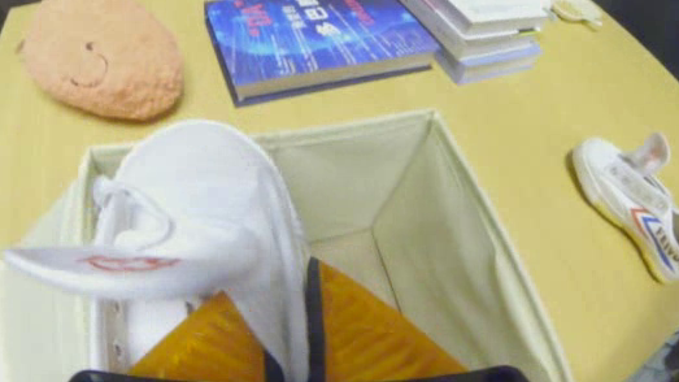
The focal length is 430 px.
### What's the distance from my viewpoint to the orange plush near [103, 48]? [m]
Around 0.314 meters.

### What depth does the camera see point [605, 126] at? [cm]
Around 51.6 centimeters.

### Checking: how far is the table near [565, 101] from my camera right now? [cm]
Around 53.1 centimeters.

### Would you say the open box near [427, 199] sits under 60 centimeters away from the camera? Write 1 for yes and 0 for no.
1

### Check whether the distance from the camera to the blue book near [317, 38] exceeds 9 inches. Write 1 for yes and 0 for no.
1

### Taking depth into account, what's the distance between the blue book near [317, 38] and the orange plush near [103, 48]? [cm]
Around 23.3 centimeters.

